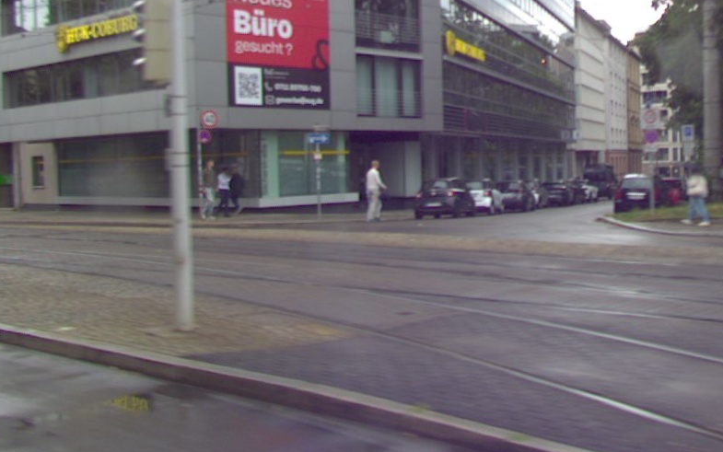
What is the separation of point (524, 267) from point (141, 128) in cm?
2104

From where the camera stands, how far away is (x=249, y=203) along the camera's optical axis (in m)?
34.0

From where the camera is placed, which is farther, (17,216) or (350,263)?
(17,216)

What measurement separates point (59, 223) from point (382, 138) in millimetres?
16800

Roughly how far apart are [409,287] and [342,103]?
23045mm

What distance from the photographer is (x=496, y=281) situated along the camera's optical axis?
1423 cm

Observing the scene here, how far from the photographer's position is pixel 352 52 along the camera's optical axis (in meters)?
36.1

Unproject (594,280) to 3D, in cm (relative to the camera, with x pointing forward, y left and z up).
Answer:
(1399, -363, -83)

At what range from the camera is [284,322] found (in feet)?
34.4

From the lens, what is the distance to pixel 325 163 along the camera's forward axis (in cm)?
3603

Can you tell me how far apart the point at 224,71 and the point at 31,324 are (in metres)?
22.2

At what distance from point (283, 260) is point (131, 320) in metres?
8.50

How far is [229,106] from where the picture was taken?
32.3 meters

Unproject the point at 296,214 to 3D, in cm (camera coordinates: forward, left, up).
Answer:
(3483, 233, 43)

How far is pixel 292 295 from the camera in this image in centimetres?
1280

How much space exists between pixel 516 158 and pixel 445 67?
64.6ft

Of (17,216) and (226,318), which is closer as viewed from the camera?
(226,318)

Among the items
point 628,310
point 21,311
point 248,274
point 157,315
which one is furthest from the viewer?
point 248,274

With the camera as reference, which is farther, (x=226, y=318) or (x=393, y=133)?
(x=393, y=133)

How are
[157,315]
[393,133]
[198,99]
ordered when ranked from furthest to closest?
[393,133]
[198,99]
[157,315]

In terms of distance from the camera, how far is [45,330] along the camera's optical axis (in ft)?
33.7

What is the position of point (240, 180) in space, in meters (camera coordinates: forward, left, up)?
(31.71, 3.94, 1.51)

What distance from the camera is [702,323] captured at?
9070 mm
